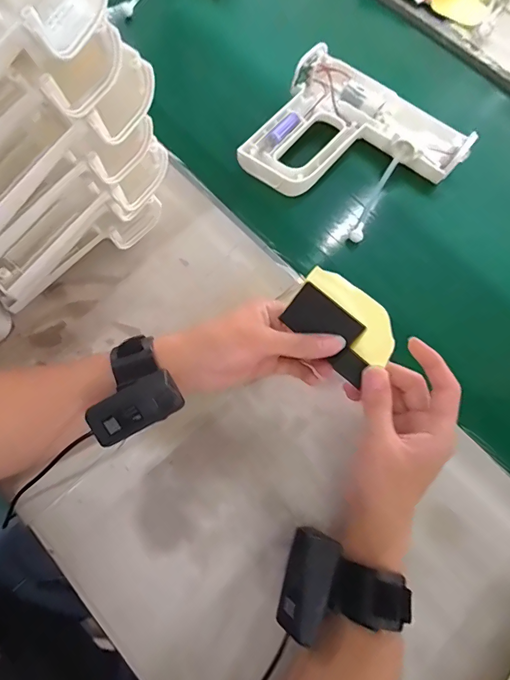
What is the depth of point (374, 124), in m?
0.431
